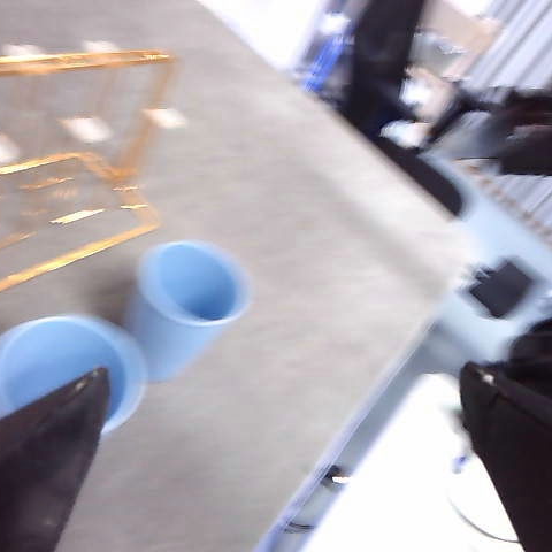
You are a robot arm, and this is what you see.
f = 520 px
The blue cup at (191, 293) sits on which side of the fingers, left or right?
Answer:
left
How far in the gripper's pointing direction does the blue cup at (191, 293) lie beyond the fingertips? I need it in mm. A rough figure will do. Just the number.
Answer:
317
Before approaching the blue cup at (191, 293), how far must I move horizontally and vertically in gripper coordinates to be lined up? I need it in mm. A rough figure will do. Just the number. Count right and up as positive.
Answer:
-84, -106
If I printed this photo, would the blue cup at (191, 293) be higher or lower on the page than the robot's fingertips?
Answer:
higher
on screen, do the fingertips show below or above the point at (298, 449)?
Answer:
above
